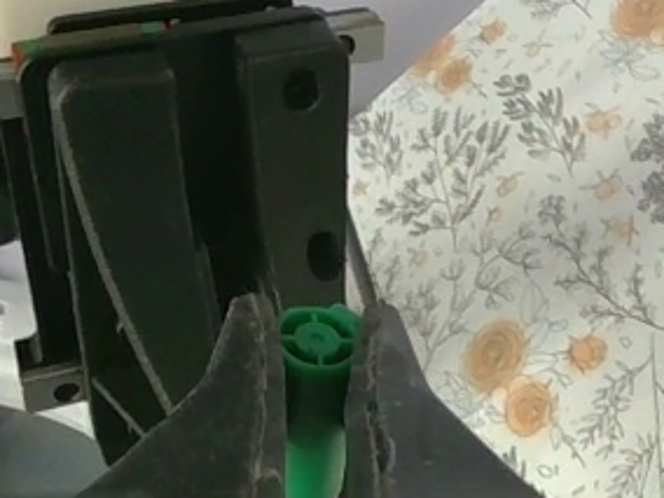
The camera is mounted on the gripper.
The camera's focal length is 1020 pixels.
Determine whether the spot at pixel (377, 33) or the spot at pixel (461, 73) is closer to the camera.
It's the spot at pixel (377, 33).
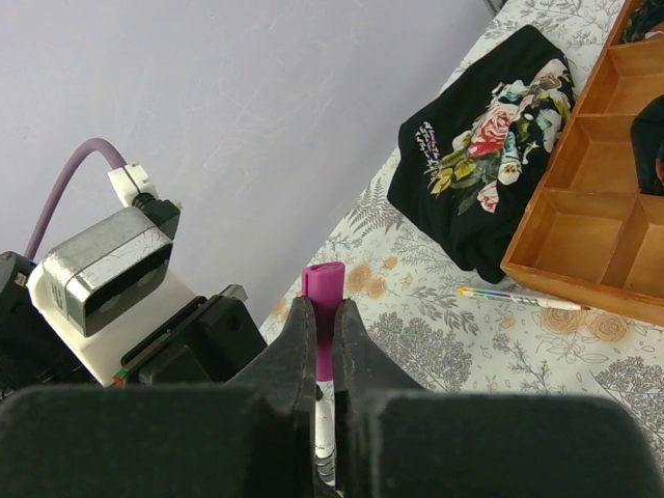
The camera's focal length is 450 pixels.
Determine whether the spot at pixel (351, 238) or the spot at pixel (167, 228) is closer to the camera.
It's the spot at pixel (167, 228).
